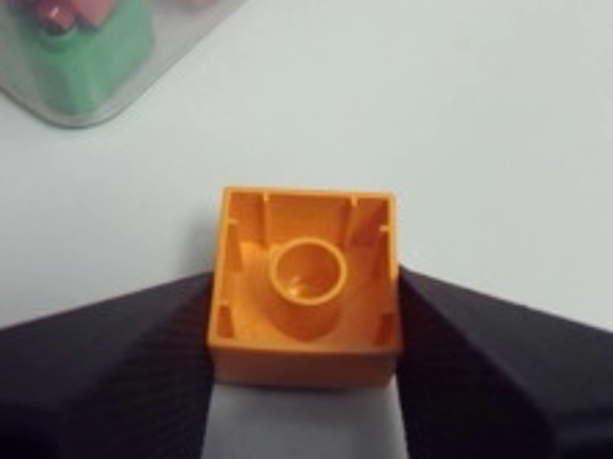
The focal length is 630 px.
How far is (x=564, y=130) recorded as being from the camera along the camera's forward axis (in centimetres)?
15.8

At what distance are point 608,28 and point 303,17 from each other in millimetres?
104

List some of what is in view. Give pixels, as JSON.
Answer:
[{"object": "orange brick", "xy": [303, 278]}]

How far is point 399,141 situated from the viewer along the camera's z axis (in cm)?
15.3

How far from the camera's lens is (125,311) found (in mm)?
76

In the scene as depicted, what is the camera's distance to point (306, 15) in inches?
7.03

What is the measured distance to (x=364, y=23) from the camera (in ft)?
0.583

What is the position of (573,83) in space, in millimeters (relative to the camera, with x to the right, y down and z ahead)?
(79, -41, 169)

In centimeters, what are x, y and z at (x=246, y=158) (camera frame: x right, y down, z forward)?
(-1.4, -1.7, 14.8)

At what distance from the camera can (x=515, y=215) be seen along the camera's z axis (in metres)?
0.143

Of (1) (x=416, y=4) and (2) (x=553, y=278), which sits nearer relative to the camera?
(2) (x=553, y=278)

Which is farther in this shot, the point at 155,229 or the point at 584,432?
the point at 155,229

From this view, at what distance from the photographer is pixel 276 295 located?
102mm

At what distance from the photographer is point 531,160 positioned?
0.498 ft

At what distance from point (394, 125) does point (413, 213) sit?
27 mm

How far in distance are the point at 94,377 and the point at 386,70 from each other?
13.6 centimetres

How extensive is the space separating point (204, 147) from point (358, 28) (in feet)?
0.204

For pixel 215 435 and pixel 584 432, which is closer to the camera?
pixel 584 432
